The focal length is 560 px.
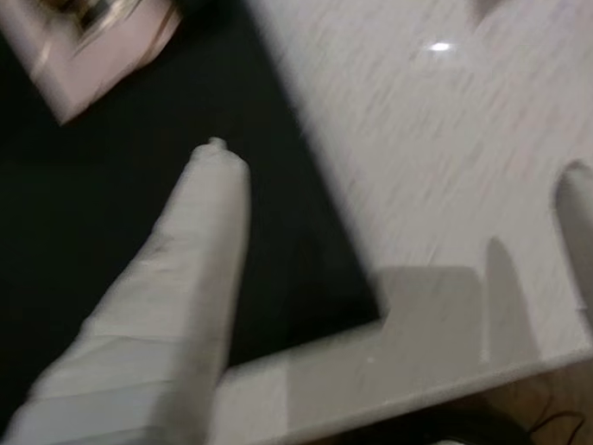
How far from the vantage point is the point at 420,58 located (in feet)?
0.671

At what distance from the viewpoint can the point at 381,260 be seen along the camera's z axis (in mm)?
231

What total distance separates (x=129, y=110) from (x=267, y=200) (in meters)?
0.067

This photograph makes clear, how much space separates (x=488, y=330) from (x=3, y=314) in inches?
8.57

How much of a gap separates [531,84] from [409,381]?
133 millimetres

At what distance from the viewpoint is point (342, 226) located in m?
0.232

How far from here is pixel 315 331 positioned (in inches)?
9.72

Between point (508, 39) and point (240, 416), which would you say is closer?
point (508, 39)

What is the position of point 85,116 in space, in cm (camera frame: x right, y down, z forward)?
(-8.7, -4.4, 24.3)

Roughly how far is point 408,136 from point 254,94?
0.063 meters

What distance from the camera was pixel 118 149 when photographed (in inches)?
9.53

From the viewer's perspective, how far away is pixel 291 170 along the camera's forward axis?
0.229 m

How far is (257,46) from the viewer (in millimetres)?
218

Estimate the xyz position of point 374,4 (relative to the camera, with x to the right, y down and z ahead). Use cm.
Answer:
(2.9, -8.0, 20.4)

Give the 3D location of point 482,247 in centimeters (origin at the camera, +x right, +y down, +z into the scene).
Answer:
(7.5, 1.0, 21.8)

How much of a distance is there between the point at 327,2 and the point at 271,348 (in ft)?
0.485

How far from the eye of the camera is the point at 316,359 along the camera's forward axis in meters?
0.249

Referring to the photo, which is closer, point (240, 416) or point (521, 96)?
point (521, 96)

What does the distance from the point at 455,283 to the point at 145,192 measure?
13.6cm

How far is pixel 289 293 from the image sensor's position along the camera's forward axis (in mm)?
245
